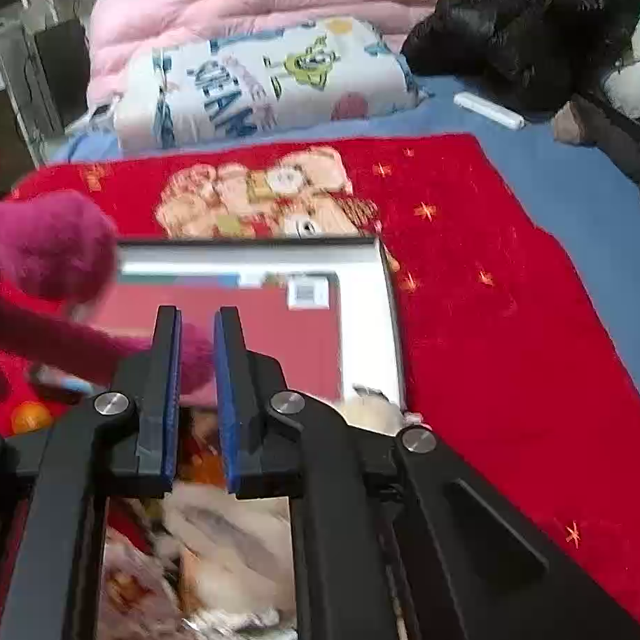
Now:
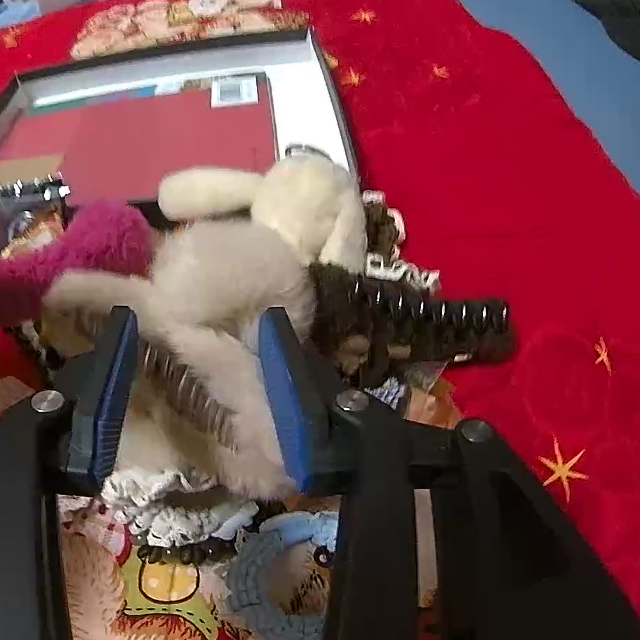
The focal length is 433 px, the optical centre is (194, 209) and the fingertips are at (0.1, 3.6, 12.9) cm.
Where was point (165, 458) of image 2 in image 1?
[240, 601]
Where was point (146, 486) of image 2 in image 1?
[226, 620]
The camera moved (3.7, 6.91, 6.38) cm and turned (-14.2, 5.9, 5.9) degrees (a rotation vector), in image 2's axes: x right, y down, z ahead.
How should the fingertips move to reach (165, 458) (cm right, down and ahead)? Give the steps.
Match in image 1: (240, 601)
Lens distortion: too large to triangulate
Depth by eye ≈ 12.9 cm
Right of the camera ≈ -1.0 cm
Down from the camera ≈ 8.5 cm
From the fingertips = (right, down, depth) − fingertips = (-1.0, 8.5, 12.9) − (0.1, 3.6, 12.9) = (-1.1, 4.9, 0.0) cm
If I closed now, would that point be between the fingertips? no
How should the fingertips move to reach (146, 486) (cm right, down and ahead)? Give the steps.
Match in image 1: (226, 620)
Lens distortion: too large to triangulate
Depth by eye ≈ 12.9 cm
Right of the camera ≈ -1.7 cm
Down from the camera ≈ 9.8 cm
From the fingertips = (right, down, depth) − fingertips = (-1.7, 9.8, 12.9) − (0.1, 3.6, 12.9) = (-1.8, 6.2, 0.0) cm
If I closed now, would that point be between the fingertips? no
